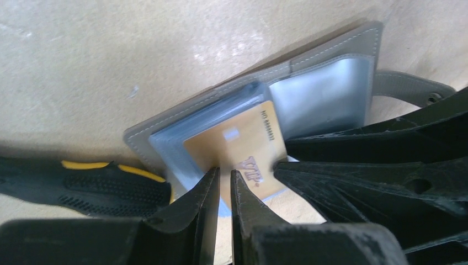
To sit at the horizontal centre of the frame, the black-and-yellow-handled screwdriver @ (100,189) should move right.
The curled pale blue-grey plastic sleeve @ (322,96), compared to the black-and-yellow-handled screwdriver @ (100,189), appears on the right side in the image.
If the gold credit card @ (241,144) were picked up and set down at the curled pale blue-grey plastic sleeve @ (322,96), it would have traveled across the image to the right.
the on-screen vertical direction for getting the black-and-yellow-handled screwdriver @ (100,189) to the curled pale blue-grey plastic sleeve @ (322,96) is up
The vertical direction in the picture that takes the gold credit card @ (241,144) to the curled pale blue-grey plastic sleeve @ (322,96) is up.
